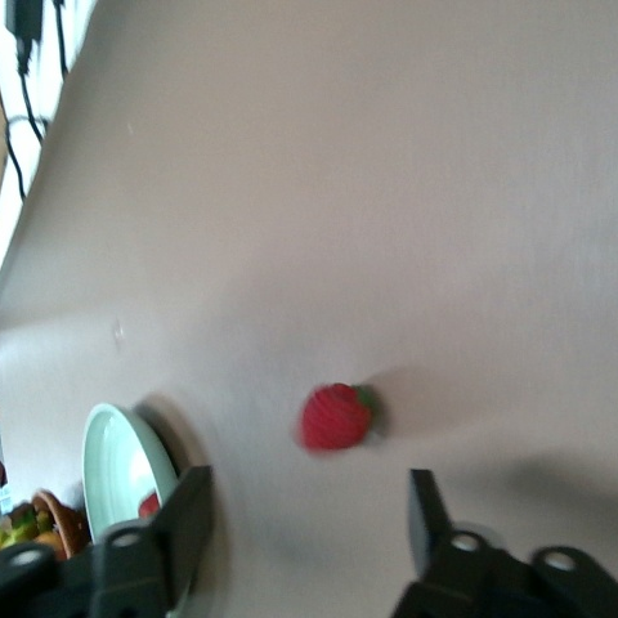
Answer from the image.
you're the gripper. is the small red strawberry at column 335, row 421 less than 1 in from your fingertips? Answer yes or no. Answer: no
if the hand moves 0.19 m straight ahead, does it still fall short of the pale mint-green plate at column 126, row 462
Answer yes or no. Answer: yes
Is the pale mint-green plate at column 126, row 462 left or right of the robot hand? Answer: left
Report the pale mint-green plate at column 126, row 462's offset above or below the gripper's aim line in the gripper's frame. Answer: 4.6 in down
